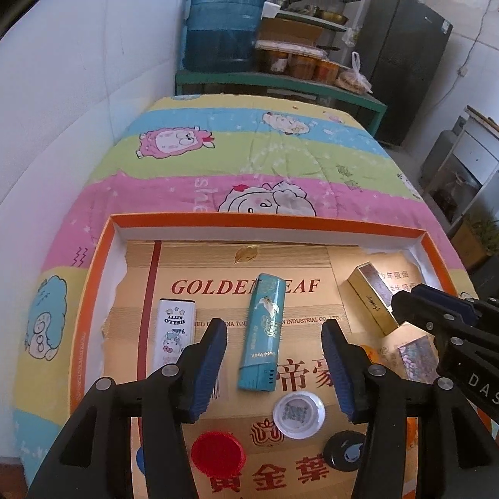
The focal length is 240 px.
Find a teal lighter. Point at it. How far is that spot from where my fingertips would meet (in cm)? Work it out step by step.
Where the fingertips would meet: pixel (275, 324), depth ≈ 13.1 cm
Teal lighter: pixel (263, 330), depth ≈ 14.5 cm
Forward = object depth − fingertip depth = 14.5 − 13.1 = 1.4 cm
Right of the fingertips ≈ -0.7 cm
Down from the fingertips ≈ 0.8 cm
Distance = √(forward² + right² + down²) = √(1.4² + (-0.7)² + 0.8²) = 1.8 cm
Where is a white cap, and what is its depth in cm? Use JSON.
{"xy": [298, 415], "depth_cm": 12.7}
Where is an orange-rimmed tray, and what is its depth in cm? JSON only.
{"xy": [265, 223], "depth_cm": 18.7}
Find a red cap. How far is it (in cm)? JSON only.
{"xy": [217, 455], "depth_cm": 9.8}
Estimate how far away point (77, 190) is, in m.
0.209
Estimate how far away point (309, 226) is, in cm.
19.6
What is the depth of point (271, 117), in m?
0.394
